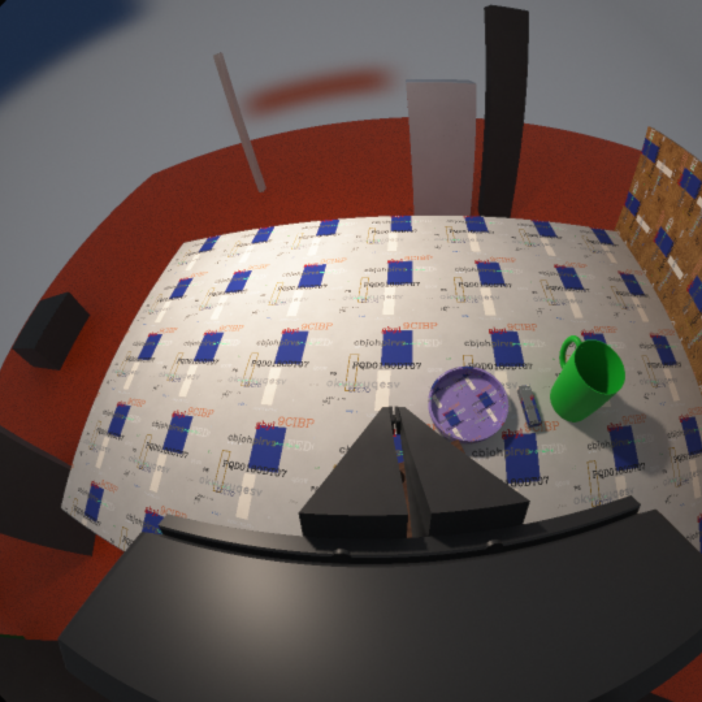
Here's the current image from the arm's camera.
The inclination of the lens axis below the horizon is 54°.
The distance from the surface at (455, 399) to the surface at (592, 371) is 21.0cm.
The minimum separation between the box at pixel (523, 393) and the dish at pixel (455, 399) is 2.5cm.
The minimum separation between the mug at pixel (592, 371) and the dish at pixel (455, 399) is 7.2cm.
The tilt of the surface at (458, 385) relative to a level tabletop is 0°.
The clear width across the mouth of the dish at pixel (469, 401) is 10.3cm.
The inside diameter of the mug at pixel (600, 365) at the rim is 7.7cm.
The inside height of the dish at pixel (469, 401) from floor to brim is 1.5cm.
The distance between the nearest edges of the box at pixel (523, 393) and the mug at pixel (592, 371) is 2.9cm.
